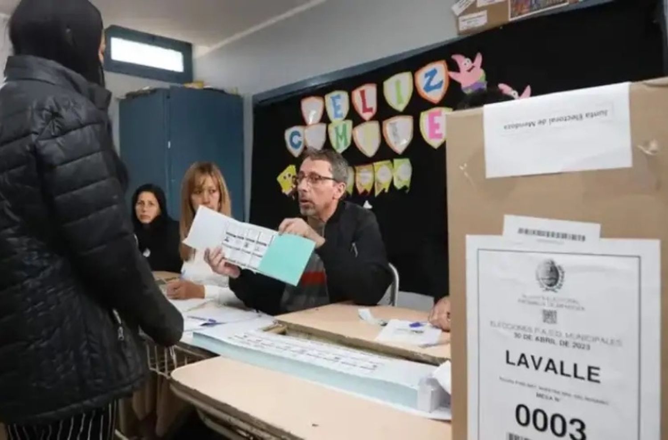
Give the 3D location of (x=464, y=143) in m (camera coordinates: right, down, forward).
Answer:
(0.15, -0.09, 0.65)

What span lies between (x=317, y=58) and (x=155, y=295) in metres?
2.64

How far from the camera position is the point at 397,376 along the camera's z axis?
1.05 metres

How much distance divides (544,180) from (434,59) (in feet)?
7.66

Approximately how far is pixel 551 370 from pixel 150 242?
116 inches

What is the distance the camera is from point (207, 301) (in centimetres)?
211

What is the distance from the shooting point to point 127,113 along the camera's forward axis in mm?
4059

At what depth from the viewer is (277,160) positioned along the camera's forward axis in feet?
12.3

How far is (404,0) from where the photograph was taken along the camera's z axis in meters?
2.97

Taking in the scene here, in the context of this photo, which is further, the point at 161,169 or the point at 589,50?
the point at 161,169

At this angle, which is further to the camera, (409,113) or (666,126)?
(409,113)

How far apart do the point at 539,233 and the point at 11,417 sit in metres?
0.95

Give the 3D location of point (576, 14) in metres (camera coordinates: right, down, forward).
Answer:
(0.96, -0.81, 2.26)

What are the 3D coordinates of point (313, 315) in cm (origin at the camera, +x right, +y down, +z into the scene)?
(-6, 27, 162)

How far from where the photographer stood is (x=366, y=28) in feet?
10.4

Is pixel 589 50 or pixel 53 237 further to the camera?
pixel 589 50

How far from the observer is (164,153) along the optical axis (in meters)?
3.81

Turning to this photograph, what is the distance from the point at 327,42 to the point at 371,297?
202 cm

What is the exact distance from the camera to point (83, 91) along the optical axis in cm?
108

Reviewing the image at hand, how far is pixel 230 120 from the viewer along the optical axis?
4027 millimetres

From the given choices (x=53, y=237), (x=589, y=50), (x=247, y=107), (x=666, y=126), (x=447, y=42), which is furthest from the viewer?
(x=247, y=107)

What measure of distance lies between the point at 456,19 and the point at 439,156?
66 centimetres

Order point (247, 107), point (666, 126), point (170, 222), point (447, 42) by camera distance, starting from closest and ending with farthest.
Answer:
point (666, 126) → point (447, 42) → point (170, 222) → point (247, 107)
